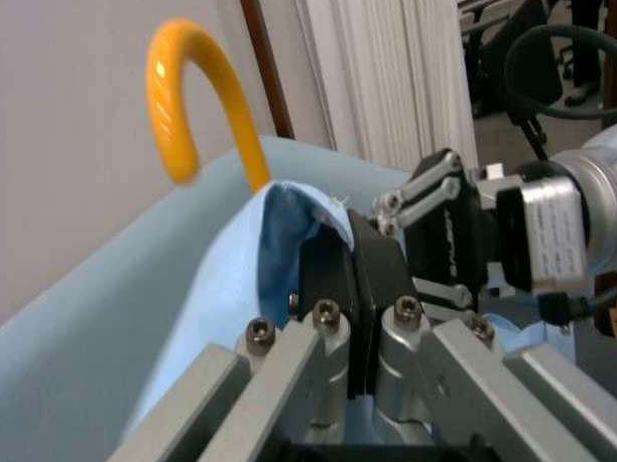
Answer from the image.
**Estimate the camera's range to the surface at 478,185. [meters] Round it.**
0.20 meters.

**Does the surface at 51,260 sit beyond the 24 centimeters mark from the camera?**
Yes.

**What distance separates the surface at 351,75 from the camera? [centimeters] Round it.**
118 centimeters.

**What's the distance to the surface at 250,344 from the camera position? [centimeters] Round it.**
9 centimeters.

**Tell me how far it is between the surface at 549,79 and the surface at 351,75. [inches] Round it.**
43 inches.

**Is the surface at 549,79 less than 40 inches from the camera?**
No.

